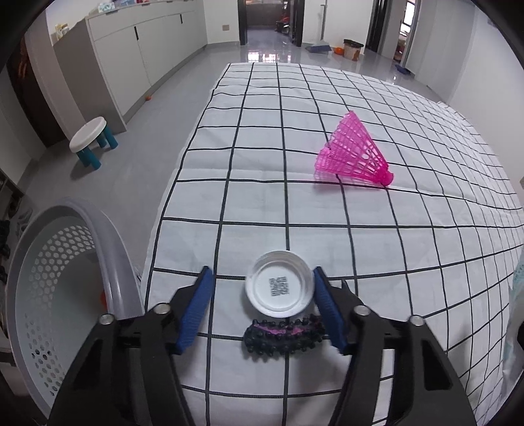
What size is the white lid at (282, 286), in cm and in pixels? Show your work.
True span ~ 4.1 cm
Endpoints: (253, 264), (307, 305)
Span in the image = sqrt((307 - 253)**2 + (305 - 264)**2) = 68 px
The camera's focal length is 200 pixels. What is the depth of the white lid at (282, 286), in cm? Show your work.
Distance from the camera = focal length * true span / span in the image = 200 * 4.1 / 68 = 12.1 cm
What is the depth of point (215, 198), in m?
0.151
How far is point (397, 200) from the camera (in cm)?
15.2
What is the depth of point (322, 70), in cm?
30.8
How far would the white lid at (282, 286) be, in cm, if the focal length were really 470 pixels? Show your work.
Distance from the camera = focal length * true span / span in the image = 470 * 4.1 / 68 = 28.3 cm
